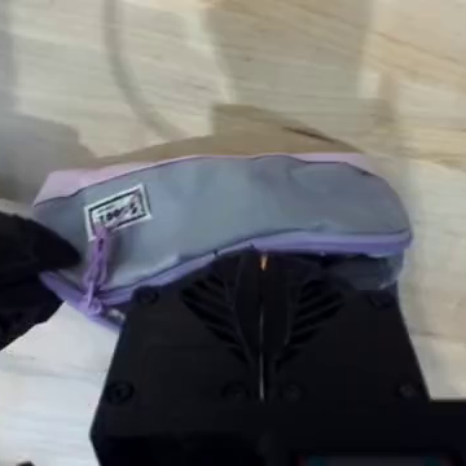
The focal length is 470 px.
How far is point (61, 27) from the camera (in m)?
0.263
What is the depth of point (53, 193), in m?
0.278
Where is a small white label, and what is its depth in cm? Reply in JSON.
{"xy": [119, 211], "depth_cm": 25.9}
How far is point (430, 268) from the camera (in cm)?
34.1
